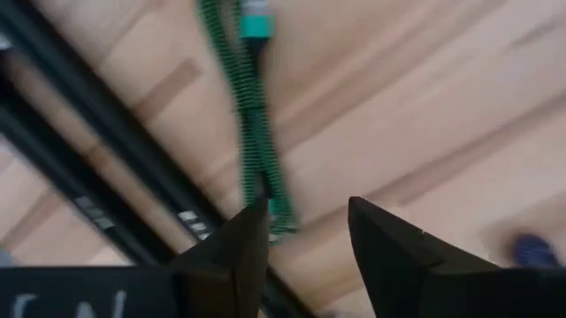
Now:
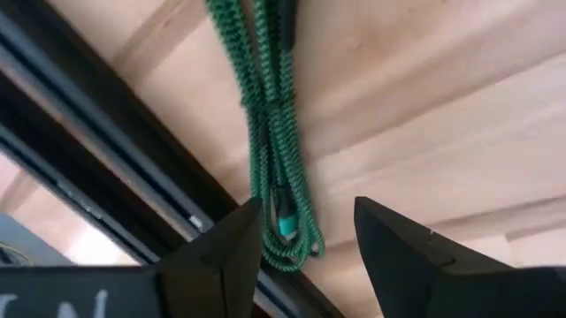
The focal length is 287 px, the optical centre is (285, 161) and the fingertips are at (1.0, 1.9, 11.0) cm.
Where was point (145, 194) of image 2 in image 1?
[153, 203]
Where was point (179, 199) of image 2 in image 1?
[180, 200]
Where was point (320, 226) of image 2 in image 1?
[293, 206]
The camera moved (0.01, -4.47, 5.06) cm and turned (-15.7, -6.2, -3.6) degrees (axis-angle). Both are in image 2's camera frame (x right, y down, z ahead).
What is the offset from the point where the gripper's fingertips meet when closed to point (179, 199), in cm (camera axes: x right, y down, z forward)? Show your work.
Same point in image 1: (180, 200)
Lens distortion: small
Without the rotation = (180, 200) rotated by (15.7, 6.2, 3.6) degrees = (214, 115)
Disparity in y = 115 - 199 = -84 px
Pixels from centre = 115 - 161 = -46 px
Depth = (focal length · move down - pixels from centre · move ahead) / disparity = (287 · (-4.47) - (-46) · 5.06) / (-84) = (-1282.89 - (-232.76)) / (-84) = -1050.13 / (-84) = 12.5 cm
Right of the camera = (x - centre x) · depth / focal length = (179 - 285) · 12.5 / 287 = -4.6 cm
Down from the camera = (y - centre y) · depth / focal length = (199 - 161) · 12.5 / 287 = 1.7 cm
Offset = (right, down, depth) - fingertips = (-4.6, 1.7, 12.5) - (1.0, 1.9, 11.0) = (-5.6, -0.2, 1.5) cm
If I closed now, would that point be between the fingertips? no
